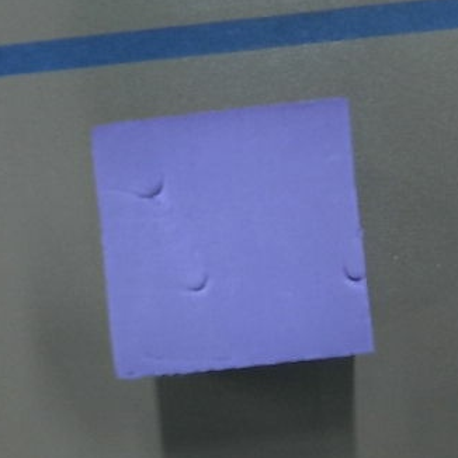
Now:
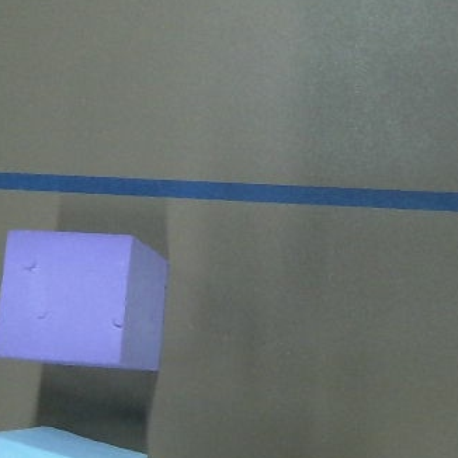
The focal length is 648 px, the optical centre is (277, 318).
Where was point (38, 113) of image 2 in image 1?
out of view
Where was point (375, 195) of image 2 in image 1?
out of view
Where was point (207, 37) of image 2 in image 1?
out of view
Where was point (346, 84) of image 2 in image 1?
out of view
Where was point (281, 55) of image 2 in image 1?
out of view
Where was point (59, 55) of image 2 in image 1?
out of view
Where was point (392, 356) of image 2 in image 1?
out of view
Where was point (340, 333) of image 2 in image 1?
out of view
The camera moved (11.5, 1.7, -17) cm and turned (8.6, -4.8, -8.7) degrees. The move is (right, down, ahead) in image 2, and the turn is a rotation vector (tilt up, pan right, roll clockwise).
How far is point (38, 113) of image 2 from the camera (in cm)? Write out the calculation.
In image 1: out of view, so can't triangulate
Estimated depth: about 37.4 cm
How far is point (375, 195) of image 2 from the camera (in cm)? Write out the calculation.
In image 1: out of view, so can't triangulate
Estimated depth: about 34.8 cm
